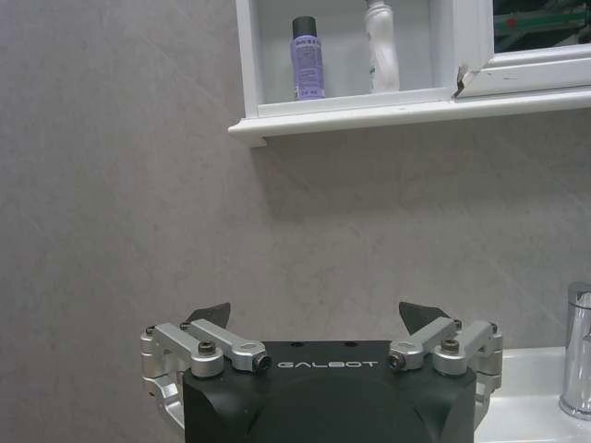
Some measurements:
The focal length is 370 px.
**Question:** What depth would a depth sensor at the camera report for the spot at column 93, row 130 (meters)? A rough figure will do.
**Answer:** 0.63 m.

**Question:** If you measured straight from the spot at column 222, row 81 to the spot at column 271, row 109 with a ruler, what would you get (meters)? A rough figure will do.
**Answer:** 0.16 m.

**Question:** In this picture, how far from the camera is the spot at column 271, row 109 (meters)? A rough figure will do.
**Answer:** 0.50 m.

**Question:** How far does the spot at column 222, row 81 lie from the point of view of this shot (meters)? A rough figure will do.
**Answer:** 0.60 m.

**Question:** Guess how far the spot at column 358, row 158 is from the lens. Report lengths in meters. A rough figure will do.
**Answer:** 0.59 m.

